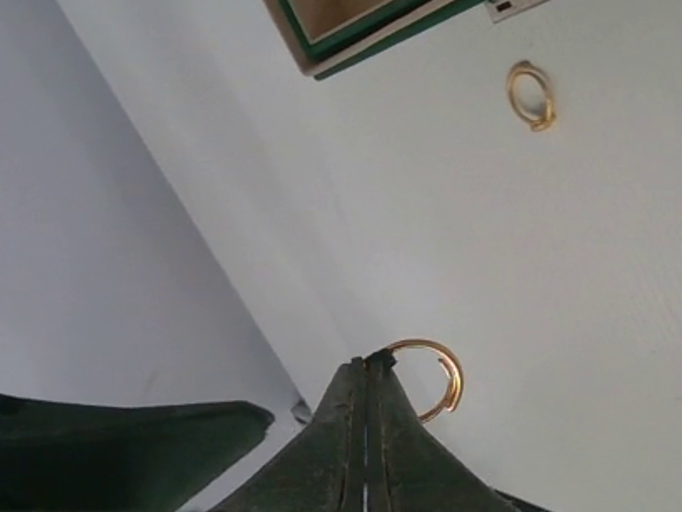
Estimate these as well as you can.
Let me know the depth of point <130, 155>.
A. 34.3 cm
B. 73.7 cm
B

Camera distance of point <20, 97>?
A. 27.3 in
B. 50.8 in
A

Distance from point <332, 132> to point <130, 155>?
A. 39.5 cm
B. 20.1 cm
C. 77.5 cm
A

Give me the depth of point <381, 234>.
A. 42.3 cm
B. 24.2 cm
A

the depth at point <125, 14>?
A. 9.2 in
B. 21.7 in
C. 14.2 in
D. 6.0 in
B

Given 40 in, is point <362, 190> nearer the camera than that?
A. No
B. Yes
B

